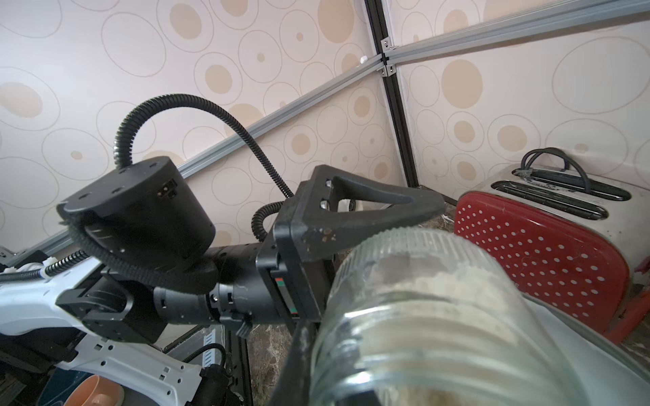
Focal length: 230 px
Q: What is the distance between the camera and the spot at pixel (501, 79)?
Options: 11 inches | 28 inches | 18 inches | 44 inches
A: 18 inches
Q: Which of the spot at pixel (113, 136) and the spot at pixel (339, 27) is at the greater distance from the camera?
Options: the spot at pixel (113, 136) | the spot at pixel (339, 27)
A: the spot at pixel (339, 27)
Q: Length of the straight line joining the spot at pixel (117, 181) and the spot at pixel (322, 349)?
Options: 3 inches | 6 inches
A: 6 inches
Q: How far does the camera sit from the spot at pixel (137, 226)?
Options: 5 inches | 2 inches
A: 5 inches
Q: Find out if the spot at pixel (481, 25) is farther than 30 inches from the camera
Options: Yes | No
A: No
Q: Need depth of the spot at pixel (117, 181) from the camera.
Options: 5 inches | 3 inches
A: 5 inches
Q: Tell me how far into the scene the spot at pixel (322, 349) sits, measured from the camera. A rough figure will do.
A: 3 inches
